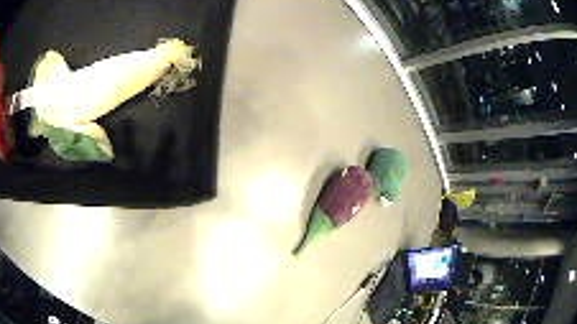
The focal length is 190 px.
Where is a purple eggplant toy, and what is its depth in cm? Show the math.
Location: (345, 192)
Edges: (317, 200), (341, 223)
Apparent size = √((341 − 317)² + (223 − 200)²) = 33 px
Actual size ≈ 6.2 cm
Depth = focal length × actual size ÷ apparent size = 190 × 6.2 ÷ 33 = 35.7 cm
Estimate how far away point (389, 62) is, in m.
1.439
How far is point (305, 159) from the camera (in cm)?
36.9
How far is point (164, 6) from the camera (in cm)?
23.1
